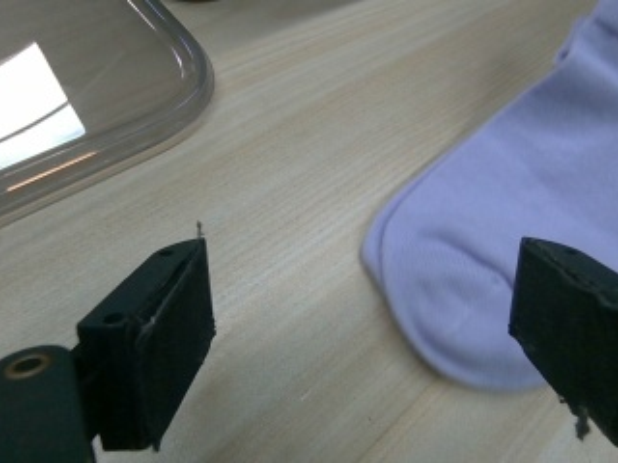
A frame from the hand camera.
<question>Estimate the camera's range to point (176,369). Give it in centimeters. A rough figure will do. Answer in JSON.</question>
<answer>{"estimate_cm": 8}</answer>
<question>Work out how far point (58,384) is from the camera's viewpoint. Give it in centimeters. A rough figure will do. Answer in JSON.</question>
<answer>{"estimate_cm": 6}</answer>
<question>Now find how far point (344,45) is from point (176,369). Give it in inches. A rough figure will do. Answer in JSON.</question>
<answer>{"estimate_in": 7}</answer>
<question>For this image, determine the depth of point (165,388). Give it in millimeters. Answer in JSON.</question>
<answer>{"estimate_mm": 71}</answer>
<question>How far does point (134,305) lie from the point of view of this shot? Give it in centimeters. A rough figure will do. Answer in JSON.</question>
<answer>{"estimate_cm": 7}</answer>
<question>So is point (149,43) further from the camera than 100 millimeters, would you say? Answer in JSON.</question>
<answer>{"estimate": true}</answer>
